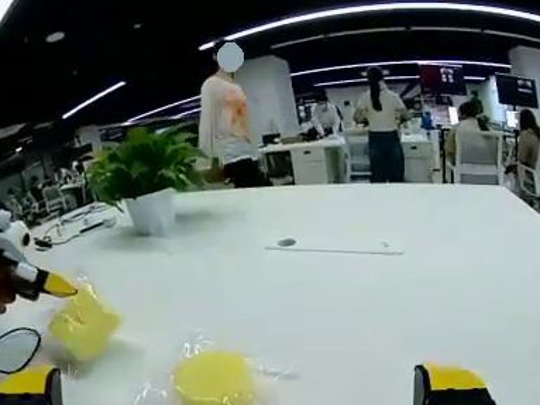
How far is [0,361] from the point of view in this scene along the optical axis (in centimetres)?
28.3

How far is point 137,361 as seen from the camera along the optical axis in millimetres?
312

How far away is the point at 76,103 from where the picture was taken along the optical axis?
4.607 m

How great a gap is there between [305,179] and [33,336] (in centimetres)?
306.2

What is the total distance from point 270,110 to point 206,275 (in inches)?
202.82

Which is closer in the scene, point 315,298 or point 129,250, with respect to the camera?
point 315,298

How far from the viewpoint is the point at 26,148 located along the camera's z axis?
438.3 centimetres

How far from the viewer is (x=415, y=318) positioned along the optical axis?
0.334m

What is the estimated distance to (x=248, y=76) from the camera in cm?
530.5

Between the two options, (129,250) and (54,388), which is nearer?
(54,388)

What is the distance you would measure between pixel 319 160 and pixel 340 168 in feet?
1.228

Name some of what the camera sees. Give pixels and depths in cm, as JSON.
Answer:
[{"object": "bagged yellow block", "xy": [212, 387], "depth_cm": 22.7}]

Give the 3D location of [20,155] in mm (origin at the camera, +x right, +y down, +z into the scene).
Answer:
(-4846, -1125, 4294)

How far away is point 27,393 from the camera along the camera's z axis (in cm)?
5.7

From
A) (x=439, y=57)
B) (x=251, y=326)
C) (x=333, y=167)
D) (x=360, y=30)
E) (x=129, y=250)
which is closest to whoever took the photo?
(x=251, y=326)

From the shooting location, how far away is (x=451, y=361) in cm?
24.6

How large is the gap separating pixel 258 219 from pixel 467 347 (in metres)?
0.649

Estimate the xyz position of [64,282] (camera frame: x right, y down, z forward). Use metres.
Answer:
(-0.290, 0.107, 0.335)
